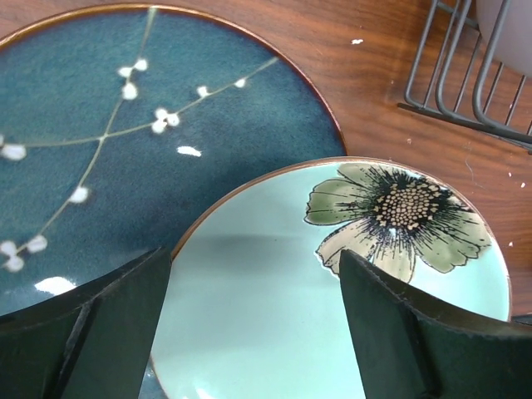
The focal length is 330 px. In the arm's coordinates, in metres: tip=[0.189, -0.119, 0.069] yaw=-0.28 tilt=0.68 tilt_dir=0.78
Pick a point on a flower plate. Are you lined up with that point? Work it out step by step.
Flower plate: pixel (253, 327)
Where the gripper would land if it went straight down: (241, 242)
Gap right in the picture ≈ 0.007 m
Gap up in the picture ≈ -0.053 m
Picture right, in the arm's axes = (cos(yaw), sin(yaw)) = (cos(-0.28), sin(-0.28)) = (0.961, -0.276)
Picture up, in the arm's axes = (-sin(yaw), cos(yaw)) = (0.276, 0.961)
Move = gap right · picture right + gap up · picture up = 0.007 · (0.961, -0.276) + (-0.053) · (0.276, 0.961) = (-0.008, -0.053) m
New position = tip + move = (0.189, -0.119) + (-0.008, -0.053) = (0.181, -0.172) m
Length of the move = √((-0.008)² + (-0.053)²) = 0.054 m
Lined up (within 0.02 m)? 0.054 ≥ 0.02, so no
